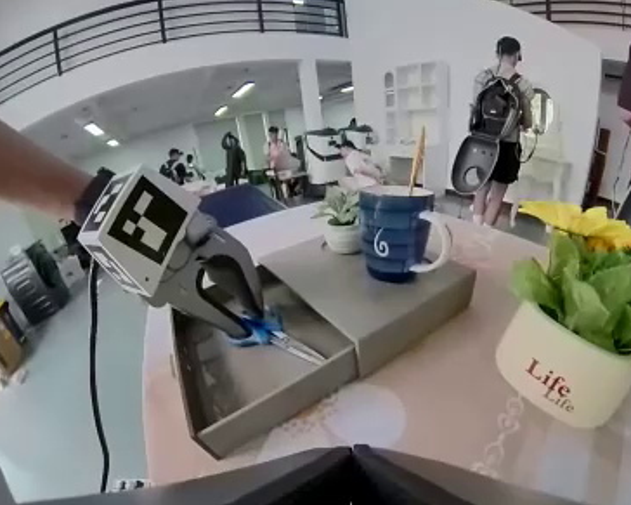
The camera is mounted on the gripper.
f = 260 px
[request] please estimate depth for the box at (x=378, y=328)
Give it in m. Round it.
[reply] 0.21 m
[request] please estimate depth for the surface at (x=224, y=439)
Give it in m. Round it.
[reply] 0.16 m
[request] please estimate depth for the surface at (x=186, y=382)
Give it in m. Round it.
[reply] 0.21 m
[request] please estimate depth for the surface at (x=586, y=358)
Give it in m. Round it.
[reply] 0.11 m
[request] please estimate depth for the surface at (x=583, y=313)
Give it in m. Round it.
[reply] 0.12 m
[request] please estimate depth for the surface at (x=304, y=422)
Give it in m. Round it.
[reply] 0.18 m
